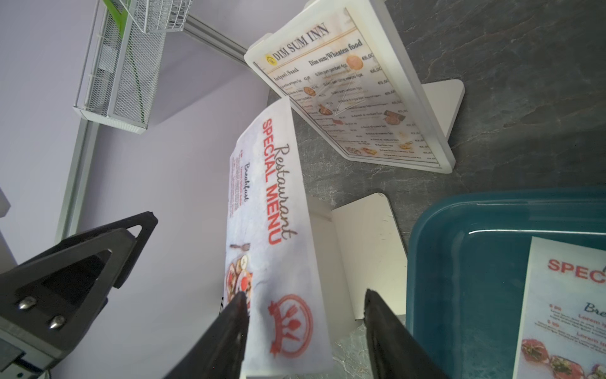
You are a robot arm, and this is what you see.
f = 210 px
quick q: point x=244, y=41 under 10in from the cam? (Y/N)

N.

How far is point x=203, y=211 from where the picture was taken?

Its depth is about 63cm.

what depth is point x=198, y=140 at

60cm.

